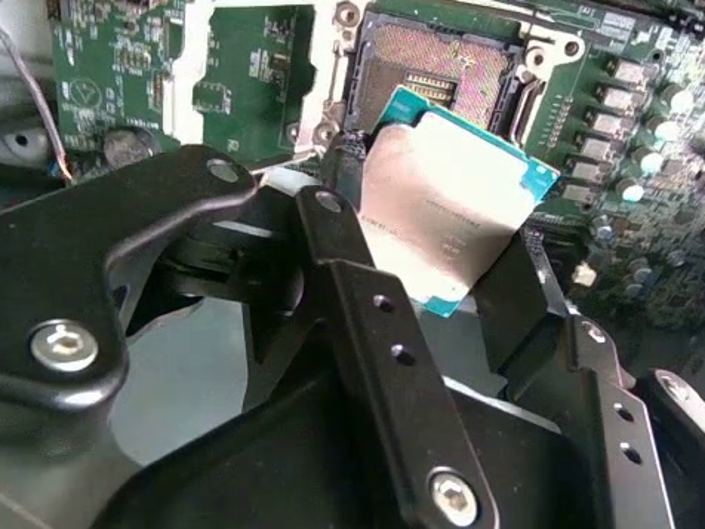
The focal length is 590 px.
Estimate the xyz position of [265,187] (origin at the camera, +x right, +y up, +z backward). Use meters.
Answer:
(-0.017, 0.015, -0.118)

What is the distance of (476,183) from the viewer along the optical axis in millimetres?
139

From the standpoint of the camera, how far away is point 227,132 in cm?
24.1

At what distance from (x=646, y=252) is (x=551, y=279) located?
150 mm

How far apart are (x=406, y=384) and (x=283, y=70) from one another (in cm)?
17.7

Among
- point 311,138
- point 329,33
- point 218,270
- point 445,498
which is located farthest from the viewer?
point 311,138

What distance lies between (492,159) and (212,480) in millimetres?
102

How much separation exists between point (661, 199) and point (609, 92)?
60mm

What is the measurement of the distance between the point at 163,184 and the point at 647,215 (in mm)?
218

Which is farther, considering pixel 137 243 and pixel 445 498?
pixel 137 243

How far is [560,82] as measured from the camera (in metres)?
0.215

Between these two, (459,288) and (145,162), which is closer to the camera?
(145,162)

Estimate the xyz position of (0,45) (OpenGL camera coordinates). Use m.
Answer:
(-0.144, 0.090, -0.245)

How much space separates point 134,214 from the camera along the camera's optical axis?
8.6 cm

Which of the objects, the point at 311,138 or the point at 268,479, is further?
the point at 311,138

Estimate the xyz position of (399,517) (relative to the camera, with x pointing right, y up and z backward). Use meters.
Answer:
(0.005, -0.025, -0.059)

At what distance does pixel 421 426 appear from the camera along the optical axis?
0.226 ft

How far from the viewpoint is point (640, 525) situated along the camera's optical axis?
0.234 feet

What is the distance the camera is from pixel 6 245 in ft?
0.235

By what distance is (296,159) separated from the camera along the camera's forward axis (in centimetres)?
22.8

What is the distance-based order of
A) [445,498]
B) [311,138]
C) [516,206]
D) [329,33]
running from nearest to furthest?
1. [445,498]
2. [516,206]
3. [329,33]
4. [311,138]

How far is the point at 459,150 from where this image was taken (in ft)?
0.447

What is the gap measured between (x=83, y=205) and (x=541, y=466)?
7.4 cm
